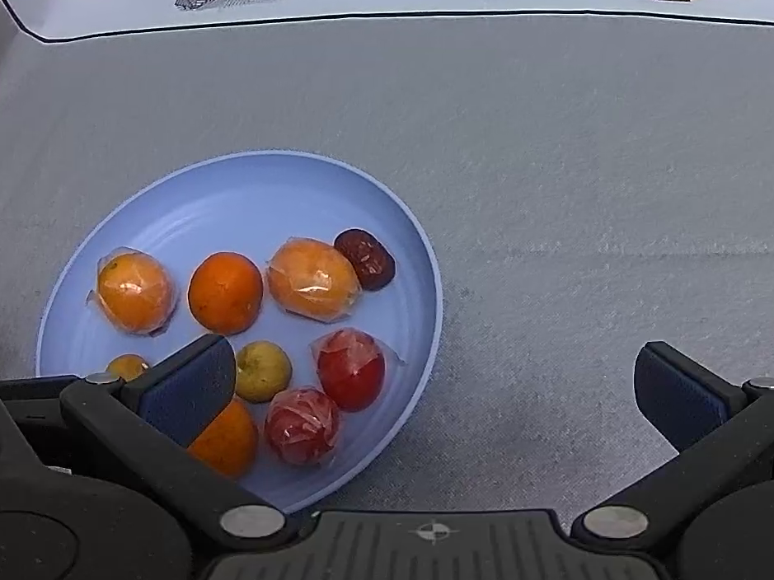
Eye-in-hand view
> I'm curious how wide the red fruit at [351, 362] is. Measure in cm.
Approx. 2.7 cm.
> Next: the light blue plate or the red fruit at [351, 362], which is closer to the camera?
The red fruit.
